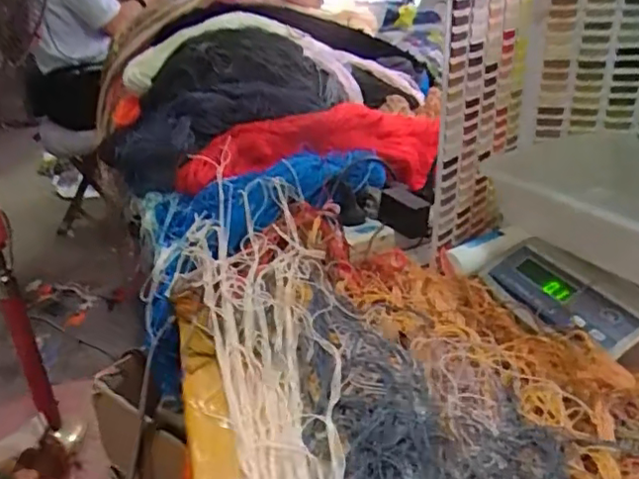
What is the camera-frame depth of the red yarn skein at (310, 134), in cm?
86.9
